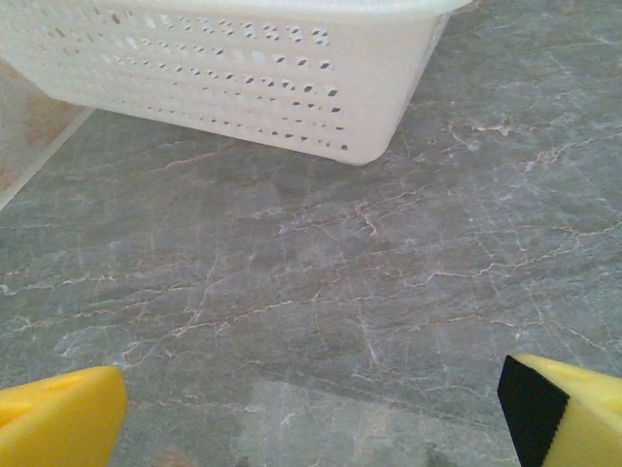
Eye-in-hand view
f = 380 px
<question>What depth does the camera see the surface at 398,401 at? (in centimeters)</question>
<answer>14.6</answer>
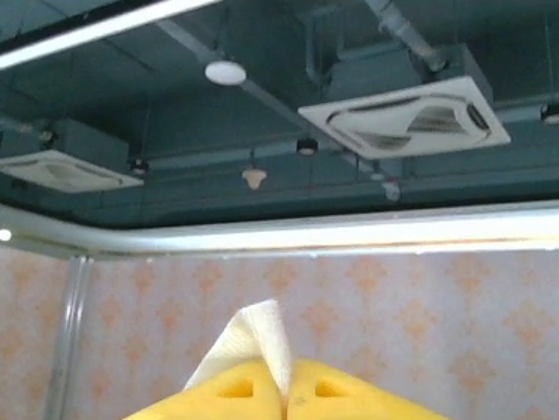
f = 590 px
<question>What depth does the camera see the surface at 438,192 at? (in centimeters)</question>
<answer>413.8</answer>
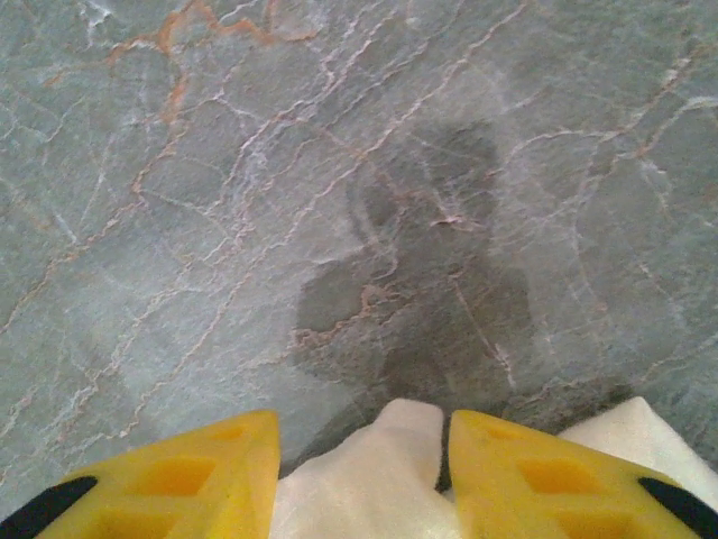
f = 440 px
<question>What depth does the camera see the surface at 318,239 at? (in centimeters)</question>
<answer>11.2</answer>
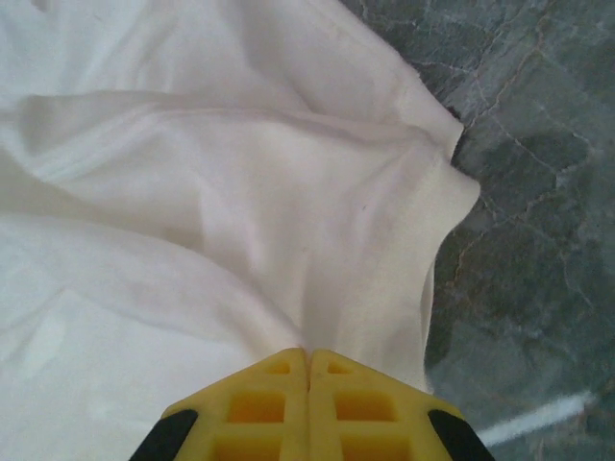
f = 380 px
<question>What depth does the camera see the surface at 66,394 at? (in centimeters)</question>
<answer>25.3</answer>
